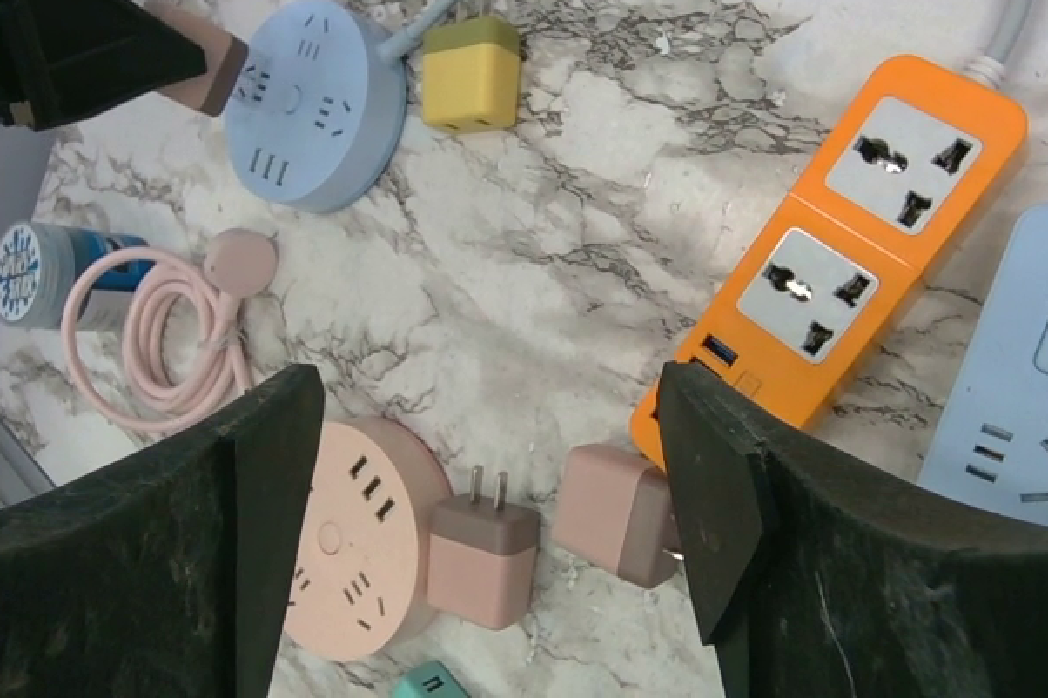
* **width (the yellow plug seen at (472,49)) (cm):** 4.5
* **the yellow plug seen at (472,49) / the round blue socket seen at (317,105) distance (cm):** 9.9
